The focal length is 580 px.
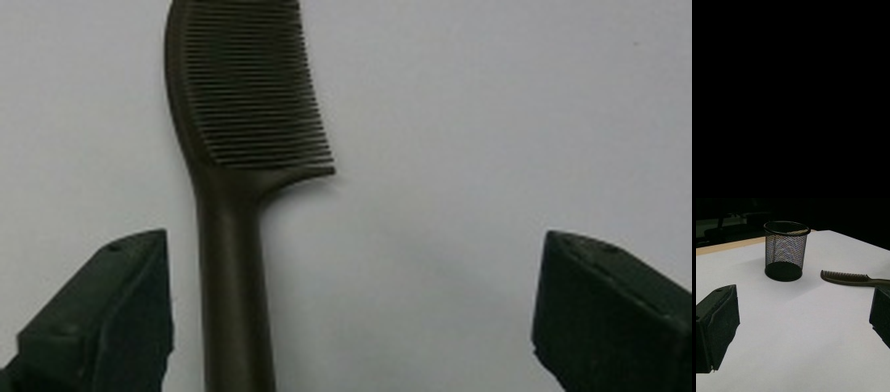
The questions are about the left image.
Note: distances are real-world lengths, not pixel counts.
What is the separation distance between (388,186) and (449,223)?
2.4 cm

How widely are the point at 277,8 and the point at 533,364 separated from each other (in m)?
0.16

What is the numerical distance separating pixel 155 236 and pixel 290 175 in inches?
3.81

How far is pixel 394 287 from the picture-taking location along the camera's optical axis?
0.18m

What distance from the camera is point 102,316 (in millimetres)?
71

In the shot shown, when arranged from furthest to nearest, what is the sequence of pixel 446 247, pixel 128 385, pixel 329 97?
pixel 329 97 → pixel 446 247 → pixel 128 385

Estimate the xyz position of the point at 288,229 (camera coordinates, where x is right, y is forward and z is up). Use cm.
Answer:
(-1.9, 18.7, -1.1)

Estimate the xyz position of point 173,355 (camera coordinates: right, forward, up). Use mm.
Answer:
(-51, 165, -48)

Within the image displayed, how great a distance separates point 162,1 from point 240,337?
144 mm

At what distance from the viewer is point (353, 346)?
17.0cm

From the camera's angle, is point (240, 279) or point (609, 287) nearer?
point (609, 287)

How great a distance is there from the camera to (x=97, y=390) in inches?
2.60

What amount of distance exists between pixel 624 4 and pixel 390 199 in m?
0.13

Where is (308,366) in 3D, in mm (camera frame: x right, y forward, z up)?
(-11, 167, -51)

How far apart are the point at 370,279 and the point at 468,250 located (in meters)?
0.03

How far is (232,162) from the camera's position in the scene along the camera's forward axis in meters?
0.19

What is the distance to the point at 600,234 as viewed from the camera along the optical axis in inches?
7.58

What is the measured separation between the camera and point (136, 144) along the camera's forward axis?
198 mm

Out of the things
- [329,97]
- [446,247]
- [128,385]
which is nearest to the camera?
[128,385]

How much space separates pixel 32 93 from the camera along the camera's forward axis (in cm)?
20.5

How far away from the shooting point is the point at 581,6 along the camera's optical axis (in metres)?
0.24

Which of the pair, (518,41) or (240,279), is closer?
(240,279)

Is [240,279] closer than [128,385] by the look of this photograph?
No
